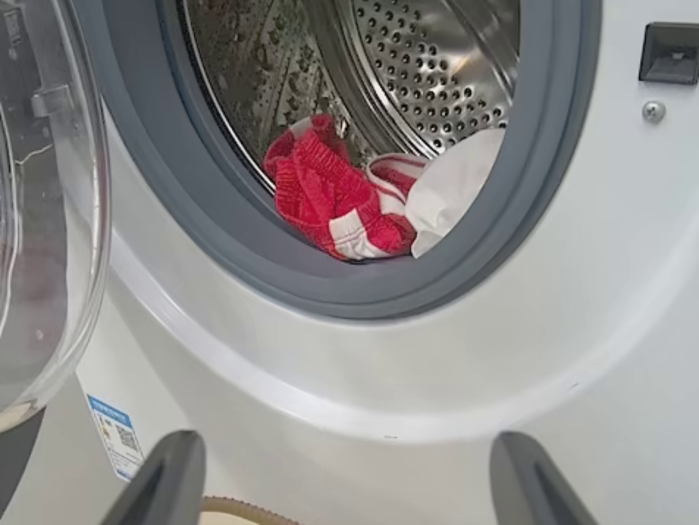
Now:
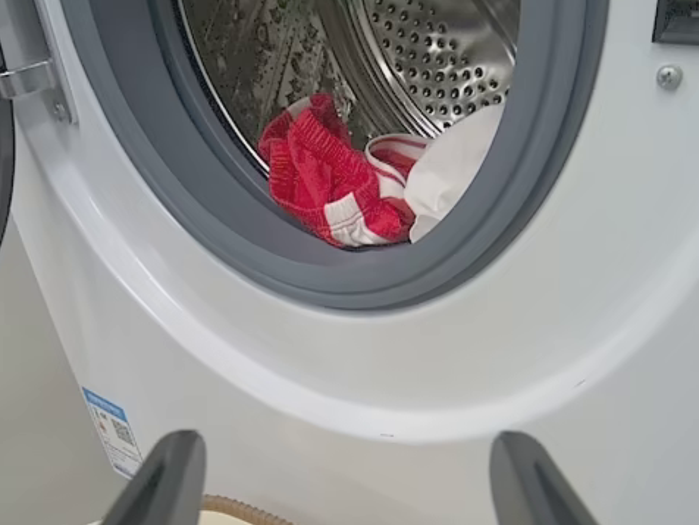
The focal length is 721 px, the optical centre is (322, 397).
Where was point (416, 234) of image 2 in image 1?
[418, 249]
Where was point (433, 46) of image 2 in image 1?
[424, 67]
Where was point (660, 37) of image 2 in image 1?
[645, 76]
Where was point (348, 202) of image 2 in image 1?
[352, 217]
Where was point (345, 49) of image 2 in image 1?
[340, 69]
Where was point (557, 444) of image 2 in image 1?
[553, 445]
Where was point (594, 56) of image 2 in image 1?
[585, 91]
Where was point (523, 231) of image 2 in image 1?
[520, 247]
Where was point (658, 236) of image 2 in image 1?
[644, 252]
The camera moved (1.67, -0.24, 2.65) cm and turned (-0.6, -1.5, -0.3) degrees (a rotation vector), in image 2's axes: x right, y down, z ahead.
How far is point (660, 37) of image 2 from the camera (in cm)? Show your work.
Match in image 1: (645, 76)
Lens distortion: small
Corrected for the turn = (645, 76) rotated by (0.6, 1.5, 0.3) degrees = (671, 65)
Disparity in y = 65 - 37 = 28 px
Pixels from centre = 65 - 397 = -332 px
Depth = (focal length * move down - pixels from centre * move ahead) / disparity = (721 * (-0.24) - (-332) * 2.65) / 28 = (-173.04 - (-879.8)) / 28 = 706.76 / 28 = 25.2 cm
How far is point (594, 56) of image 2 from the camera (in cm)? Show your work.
Match in image 1: (585, 91)
Lens distortion: small
Corrected for the turn = (585, 91) rotated by (0.6, 1.5, 0.3) degrees = (610, 80)
Disparity in y = 80 - 56 = 24 px
Pixels from centre = 80 - 397 = -317 px
Depth = (focal length * move down - pixels from centre * move ahead) / disparity = (721 * (-0.24) - (-317) * 2.65) / 24 = (-173.04 - (-840.05)) / 24 = 667.01 / 24 = 27.8 cm
